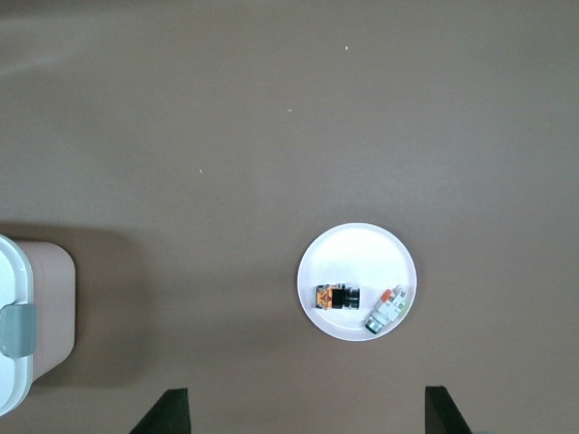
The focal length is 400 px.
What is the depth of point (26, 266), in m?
0.488
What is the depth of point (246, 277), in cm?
63.5
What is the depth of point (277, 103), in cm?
61.8
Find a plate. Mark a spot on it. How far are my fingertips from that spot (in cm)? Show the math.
Where the fingertips would meet: at (306, 395), depth: about 16.4 cm
Plate: at (357, 255), depth: about 62.9 cm
Forward = object depth - fingertip depth = 62.9 - 16.4 = 46.5 cm
Right of the fingertips: about 4.8 cm
Down from the fingertips: about -5.0 cm
Distance = sqrt(forward^2 + right^2 + down^2) = sqrt(46.5^2 + 4.8^2 + (-5.0)^2) = 47.0 cm
